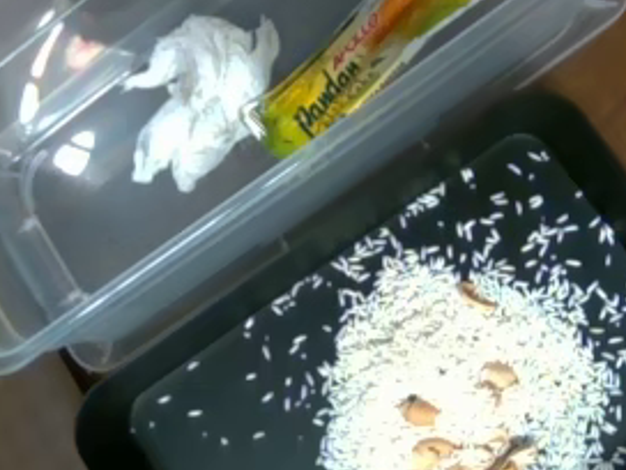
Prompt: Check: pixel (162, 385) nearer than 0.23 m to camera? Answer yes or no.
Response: no

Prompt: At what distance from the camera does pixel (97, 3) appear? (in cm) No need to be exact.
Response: Somewhere near 34 cm.

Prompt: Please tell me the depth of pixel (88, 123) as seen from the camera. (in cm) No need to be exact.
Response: Around 39 cm.

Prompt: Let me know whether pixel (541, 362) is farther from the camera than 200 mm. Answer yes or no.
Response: yes

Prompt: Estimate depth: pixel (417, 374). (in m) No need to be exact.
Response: It's about 0.35 m away.

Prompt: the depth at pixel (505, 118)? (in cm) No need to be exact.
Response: Pixel (505, 118) sits about 36 cm away.

